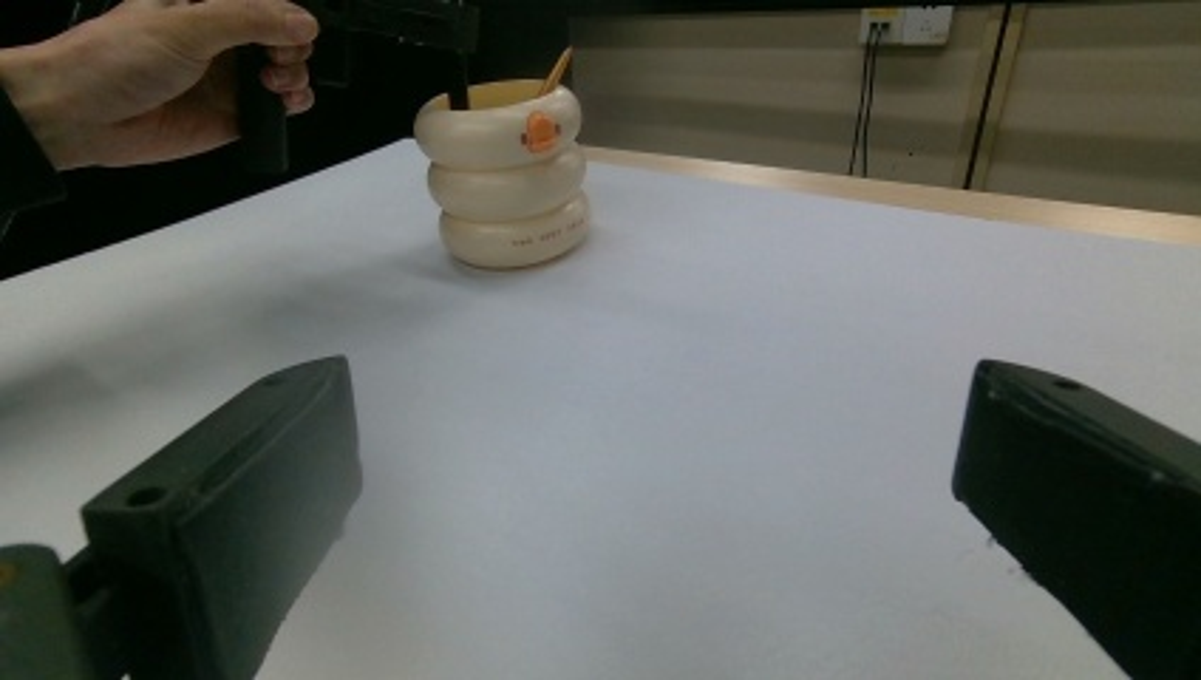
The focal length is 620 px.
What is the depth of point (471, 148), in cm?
34.4
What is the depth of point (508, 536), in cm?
21.6
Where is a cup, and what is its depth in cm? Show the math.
Location: (502, 151)
Endpoints: (431, 189), (584, 159)
Apparent size = √((584 − 431)² + (189 − 159)²) = 156 px
Real size ≈ 9.5 cm
Distance = focal length × real size ÷ apparent size = 620 × 9.5 ÷ 156 = 37.8 cm
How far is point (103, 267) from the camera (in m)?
0.473
